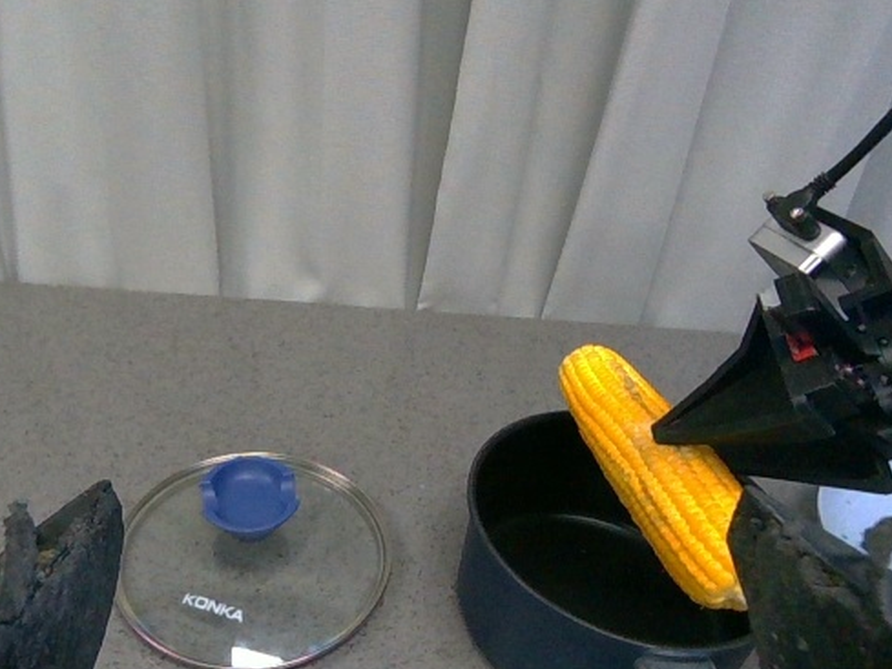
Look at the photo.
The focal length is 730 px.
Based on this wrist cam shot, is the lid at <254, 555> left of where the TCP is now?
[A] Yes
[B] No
A
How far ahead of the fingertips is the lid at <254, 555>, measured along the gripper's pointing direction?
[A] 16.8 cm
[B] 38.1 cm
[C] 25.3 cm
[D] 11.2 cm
C
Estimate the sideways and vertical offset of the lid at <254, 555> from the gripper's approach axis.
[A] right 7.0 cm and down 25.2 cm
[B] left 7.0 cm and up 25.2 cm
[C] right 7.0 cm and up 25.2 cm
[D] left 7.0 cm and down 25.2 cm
D
